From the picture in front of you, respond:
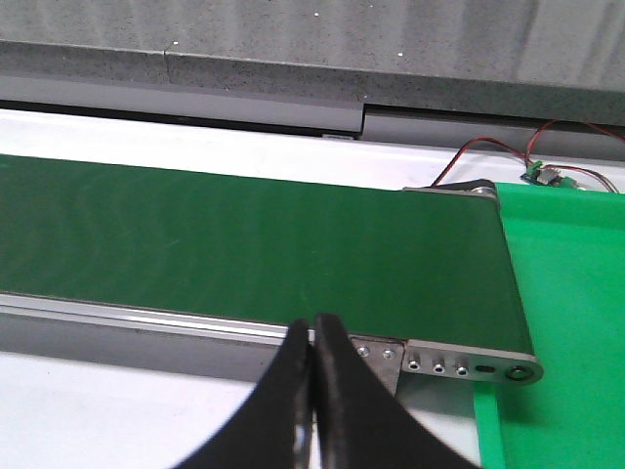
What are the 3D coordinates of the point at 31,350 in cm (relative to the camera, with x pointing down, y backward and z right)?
(9.1, -34.7, -20.5)

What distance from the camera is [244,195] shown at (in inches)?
14.67

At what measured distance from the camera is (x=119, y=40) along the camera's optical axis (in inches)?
20.24

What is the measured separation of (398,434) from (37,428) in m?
0.321

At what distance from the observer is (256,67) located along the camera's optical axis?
1.601ft

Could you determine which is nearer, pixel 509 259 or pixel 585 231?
pixel 509 259

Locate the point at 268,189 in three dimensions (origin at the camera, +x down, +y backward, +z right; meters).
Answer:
(-0.028, -0.378, -0.038)

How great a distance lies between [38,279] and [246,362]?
144 millimetres

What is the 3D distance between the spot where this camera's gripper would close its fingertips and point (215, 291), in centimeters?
20.1

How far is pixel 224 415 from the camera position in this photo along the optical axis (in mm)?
317

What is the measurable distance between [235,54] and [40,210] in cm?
24.6

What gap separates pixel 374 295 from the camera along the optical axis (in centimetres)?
30.6

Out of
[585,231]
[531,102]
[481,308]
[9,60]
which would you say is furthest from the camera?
[9,60]

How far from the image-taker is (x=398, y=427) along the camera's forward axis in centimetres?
7.0

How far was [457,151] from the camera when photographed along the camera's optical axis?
20.45 inches

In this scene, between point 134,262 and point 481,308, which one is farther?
point 134,262

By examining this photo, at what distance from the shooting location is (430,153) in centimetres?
51.9

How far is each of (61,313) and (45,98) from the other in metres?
0.368

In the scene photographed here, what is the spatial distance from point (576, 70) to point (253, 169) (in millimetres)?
337

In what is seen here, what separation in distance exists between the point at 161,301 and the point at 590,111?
42.6 centimetres

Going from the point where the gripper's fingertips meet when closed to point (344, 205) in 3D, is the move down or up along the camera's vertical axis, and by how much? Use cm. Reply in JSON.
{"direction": "up", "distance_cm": 4.6}

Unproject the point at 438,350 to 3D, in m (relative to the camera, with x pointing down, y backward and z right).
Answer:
(0.074, -0.280, 0.072)

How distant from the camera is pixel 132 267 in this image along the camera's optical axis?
1.049ft

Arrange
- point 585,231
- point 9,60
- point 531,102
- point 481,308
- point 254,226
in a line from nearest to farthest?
point 481,308 → point 254,226 → point 585,231 → point 531,102 → point 9,60

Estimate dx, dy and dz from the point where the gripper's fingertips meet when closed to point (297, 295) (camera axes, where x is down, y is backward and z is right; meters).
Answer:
(0.014, -0.189, -0.013)

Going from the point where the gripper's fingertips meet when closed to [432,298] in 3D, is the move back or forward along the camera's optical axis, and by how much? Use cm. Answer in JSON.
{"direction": "forward", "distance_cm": 18.7}

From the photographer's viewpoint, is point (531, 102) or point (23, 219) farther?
point (531, 102)
